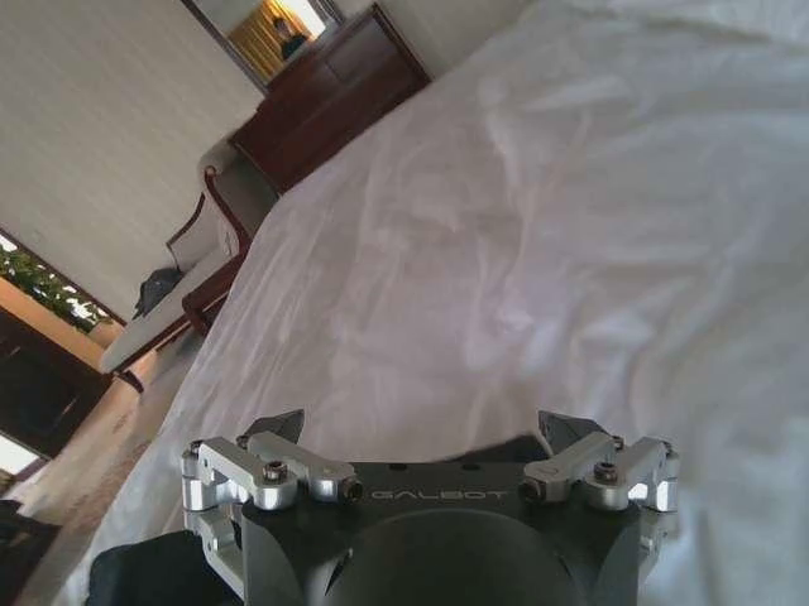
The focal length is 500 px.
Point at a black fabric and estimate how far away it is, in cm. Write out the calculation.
Pixel: (161, 283)
Opposite edges: (135, 308), (176, 267)
Apparent size = sqrt((176 - 135)**2 + (308 - 267)**2) = 58 px
Actual size ~ 45.1 cm
Depth = focal length * actual size / apparent size = 500 * 45.1 / 58 = 388.8 cm
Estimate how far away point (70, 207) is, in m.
3.690
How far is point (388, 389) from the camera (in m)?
0.486
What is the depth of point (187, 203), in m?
3.674
